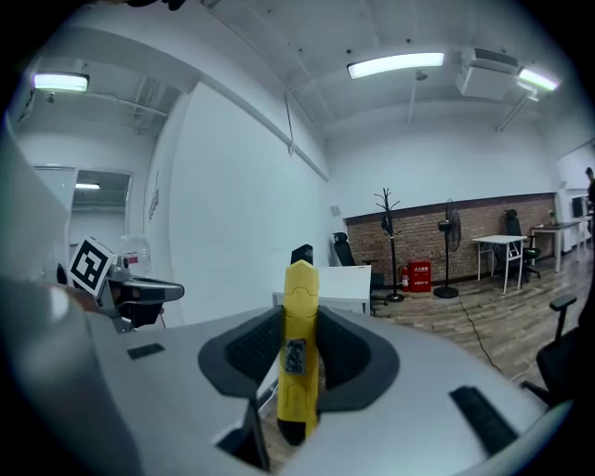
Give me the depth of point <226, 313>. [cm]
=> 63.2
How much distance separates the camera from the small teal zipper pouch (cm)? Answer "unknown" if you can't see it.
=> unknown
